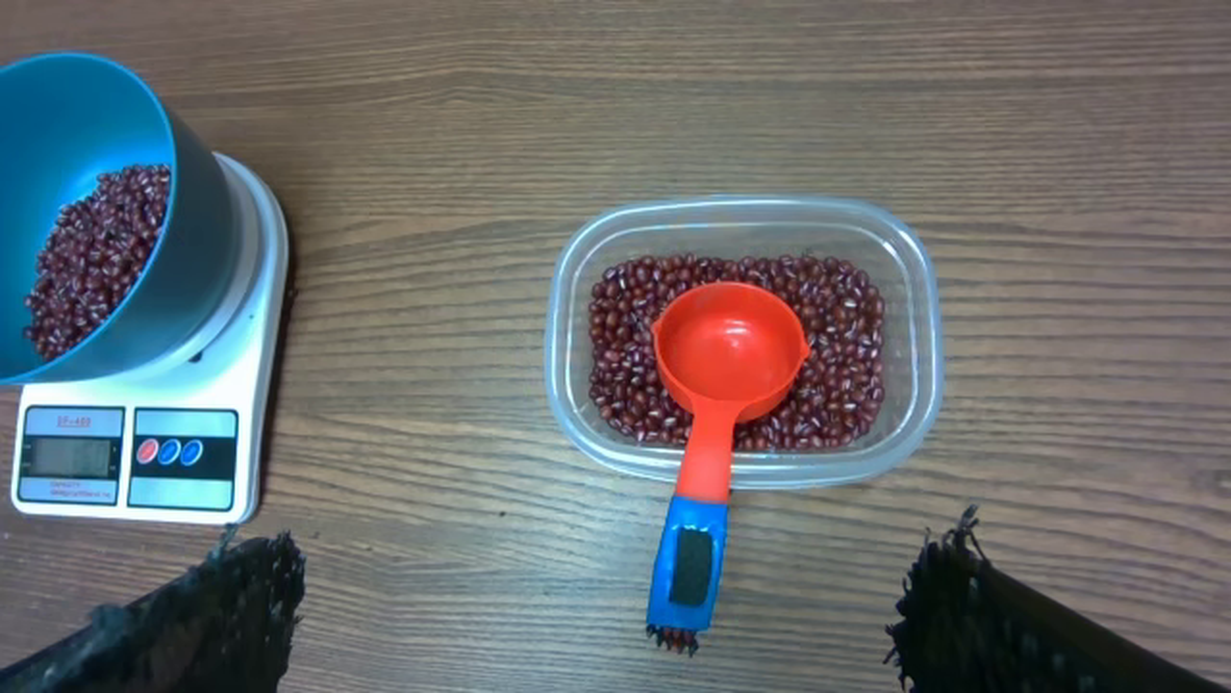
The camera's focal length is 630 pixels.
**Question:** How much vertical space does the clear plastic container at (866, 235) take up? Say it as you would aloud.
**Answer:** three inches

